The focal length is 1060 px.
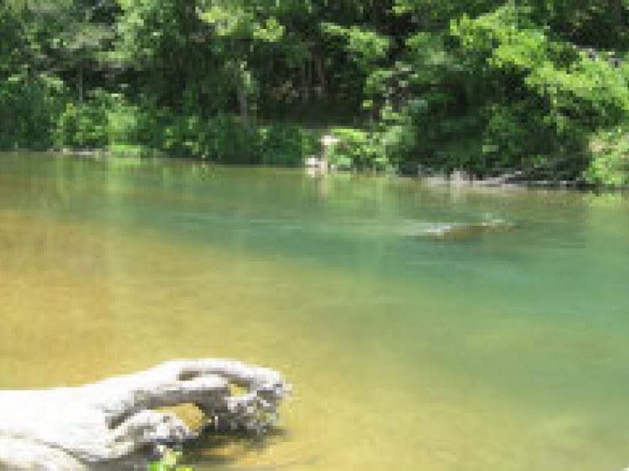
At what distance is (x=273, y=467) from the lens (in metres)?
7.23

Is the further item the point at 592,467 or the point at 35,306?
the point at 35,306

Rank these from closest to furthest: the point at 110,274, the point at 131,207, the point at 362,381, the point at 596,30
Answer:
1. the point at 362,381
2. the point at 110,274
3. the point at 131,207
4. the point at 596,30

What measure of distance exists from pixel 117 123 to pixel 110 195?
47.9 ft

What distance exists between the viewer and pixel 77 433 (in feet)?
21.9

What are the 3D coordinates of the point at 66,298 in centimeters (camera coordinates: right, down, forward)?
(-288, 73, 1230)

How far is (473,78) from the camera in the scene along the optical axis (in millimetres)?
31364

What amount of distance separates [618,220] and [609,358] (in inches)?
441

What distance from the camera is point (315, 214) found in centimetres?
2055

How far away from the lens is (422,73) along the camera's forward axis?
3223 cm

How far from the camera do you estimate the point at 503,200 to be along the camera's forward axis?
81.0ft

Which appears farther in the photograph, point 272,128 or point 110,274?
point 272,128

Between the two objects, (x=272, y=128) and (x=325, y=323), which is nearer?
(x=325, y=323)

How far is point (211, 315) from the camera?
38.6 ft

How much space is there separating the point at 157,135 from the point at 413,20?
9.49 meters

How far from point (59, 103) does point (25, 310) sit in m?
27.3

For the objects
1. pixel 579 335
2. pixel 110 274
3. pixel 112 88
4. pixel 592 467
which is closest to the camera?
pixel 592 467

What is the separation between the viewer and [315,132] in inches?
1380

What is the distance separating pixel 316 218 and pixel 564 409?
1144cm

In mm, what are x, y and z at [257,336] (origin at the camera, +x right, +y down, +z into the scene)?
(-588, 1038, 10873)

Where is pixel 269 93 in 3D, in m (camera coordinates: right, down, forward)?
(-1.71, -5.35, 40.09)

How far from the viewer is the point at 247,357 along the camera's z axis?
10.0 m

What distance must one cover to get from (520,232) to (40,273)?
354 inches
